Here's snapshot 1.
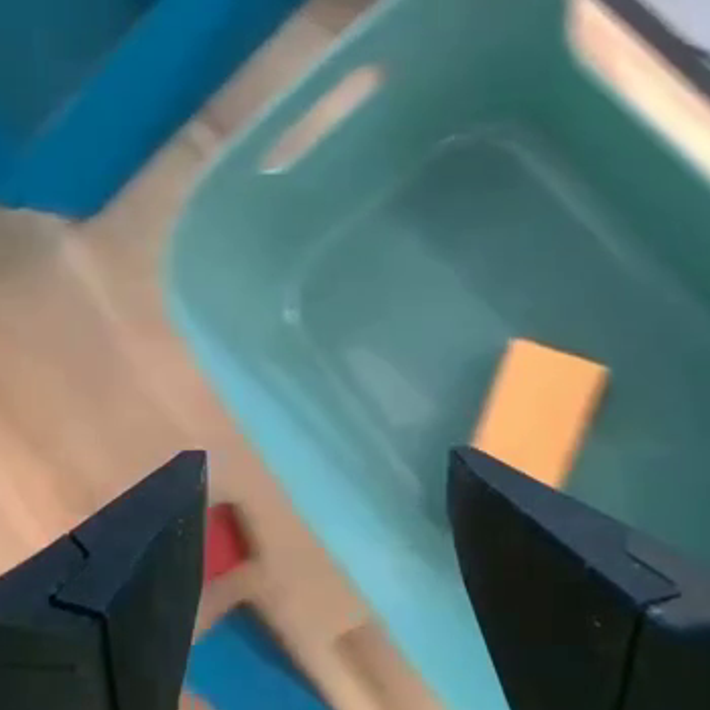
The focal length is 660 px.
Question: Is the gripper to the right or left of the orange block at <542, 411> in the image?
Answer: Left

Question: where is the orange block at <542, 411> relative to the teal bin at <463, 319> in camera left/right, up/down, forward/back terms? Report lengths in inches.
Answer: Right by 0.7 in, then down by 1.3 in, then back by 1.1 in

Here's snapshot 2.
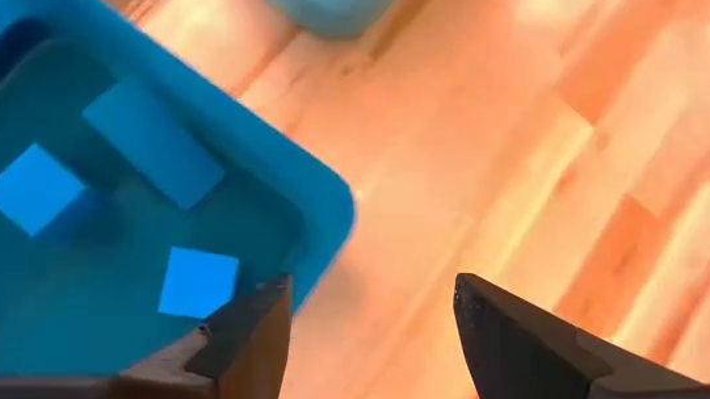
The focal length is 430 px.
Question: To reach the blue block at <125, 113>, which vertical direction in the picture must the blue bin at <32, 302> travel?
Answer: Up

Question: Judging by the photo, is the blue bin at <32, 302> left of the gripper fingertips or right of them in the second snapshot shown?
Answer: Left

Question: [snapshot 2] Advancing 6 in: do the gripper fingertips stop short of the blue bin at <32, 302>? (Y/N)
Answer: N

